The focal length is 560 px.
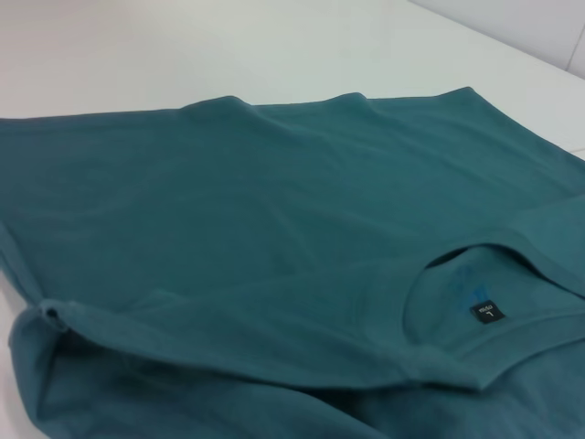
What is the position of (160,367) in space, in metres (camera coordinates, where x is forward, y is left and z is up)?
(0.257, 0.058, -0.066)

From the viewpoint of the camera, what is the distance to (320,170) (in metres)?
0.450

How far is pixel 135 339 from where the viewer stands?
0.262 m

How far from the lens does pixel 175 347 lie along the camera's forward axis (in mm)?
266

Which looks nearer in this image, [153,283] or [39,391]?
[39,391]

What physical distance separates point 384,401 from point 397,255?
4.93 inches

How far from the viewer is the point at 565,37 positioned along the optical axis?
0.844m

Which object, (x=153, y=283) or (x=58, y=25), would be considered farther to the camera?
(x=58, y=25)

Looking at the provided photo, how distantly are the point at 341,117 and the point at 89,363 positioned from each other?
14.39 inches

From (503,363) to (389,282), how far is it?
0.079 metres

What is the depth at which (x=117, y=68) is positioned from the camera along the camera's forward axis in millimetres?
559

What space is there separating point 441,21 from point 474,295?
2.472 feet

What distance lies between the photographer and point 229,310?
29.8 cm

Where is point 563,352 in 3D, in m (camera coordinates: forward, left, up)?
(0.317, -0.156, -0.073)

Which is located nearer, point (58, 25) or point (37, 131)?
point (37, 131)

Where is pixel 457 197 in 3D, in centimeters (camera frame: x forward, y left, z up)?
(44.9, -13.7, 2.1)

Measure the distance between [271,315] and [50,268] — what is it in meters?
0.122

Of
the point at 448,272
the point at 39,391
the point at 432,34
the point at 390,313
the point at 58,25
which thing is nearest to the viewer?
the point at 39,391

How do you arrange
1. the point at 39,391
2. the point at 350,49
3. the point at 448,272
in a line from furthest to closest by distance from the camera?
the point at 350,49, the point at 448,272, the point at 39,391

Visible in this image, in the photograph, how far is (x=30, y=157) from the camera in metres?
0.391

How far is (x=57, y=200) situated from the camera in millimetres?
355

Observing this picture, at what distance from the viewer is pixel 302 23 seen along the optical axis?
81.4 cm

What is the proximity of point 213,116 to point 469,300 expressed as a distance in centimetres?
27.5
